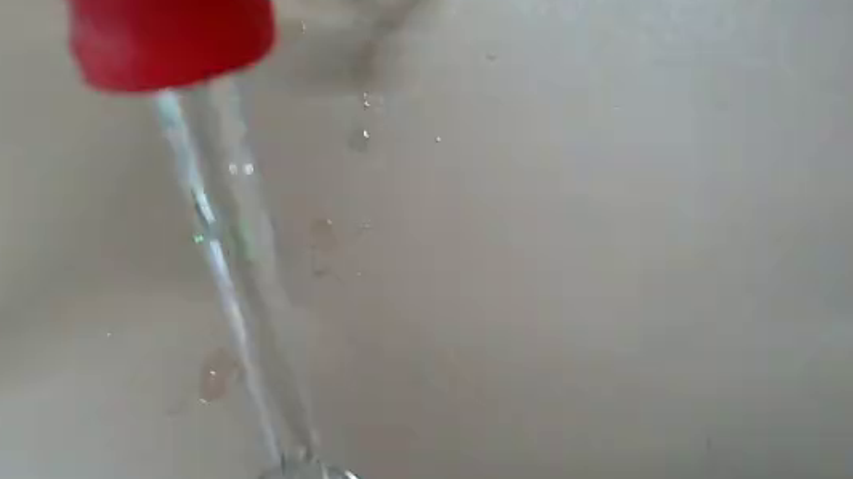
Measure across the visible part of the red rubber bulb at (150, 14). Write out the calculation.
Real size ≈ 3.0 cm
Edge pixels: (71, 14), (273, 14)
Apparent size = 273 - 71 = 202 px
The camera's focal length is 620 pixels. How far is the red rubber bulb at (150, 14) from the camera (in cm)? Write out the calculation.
Depth = focal length × real size / apparent size = 620 × 3.0 / 202 = 9.2 cm
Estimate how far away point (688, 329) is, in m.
0.313
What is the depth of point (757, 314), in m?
0.309
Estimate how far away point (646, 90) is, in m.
0.333
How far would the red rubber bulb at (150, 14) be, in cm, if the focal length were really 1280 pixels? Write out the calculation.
Depth = focal length × real size / apparent size = 1280 × 3.0 / 202 = 19.0 cm
